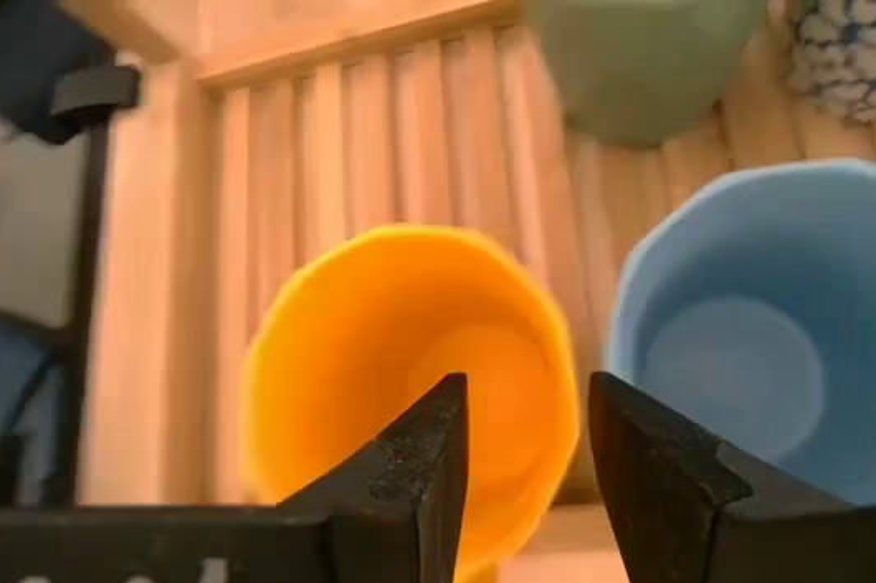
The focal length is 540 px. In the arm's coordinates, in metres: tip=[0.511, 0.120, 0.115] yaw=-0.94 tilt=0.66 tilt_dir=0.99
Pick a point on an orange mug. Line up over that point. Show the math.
Orange mug: at (397, 372)
Spot straight below the gripper: (583, 415)
Gap right in the image ≈ -0.065 m
Gap up in the image ≈ 0.015 m
Image right, in the arm's axes = (cos(yaw), sin(yaw)) = (cos(-0.94), sin(-0.94)) = (0.590, -0.808)
Image up, in the arm's axes = (-sin(yaw), cos(yaw)) = (0.808, 0.590)
Move = gap right · image right + gap up · image up = -0.065 · (0.590, -0.808) + 0.015 · (0.808, 0.590) = (-0.026, 0.061) m
Target = tip + move = (0.511, 0.120) + (-0.026, 0.061) = (0.485, 0.181) m
Distance to move = √((-0.026)² + 0.061²) = 0.066 m
Lined up to begin with (within 0.02 m)? 0.066 ≥ 0.02, so no
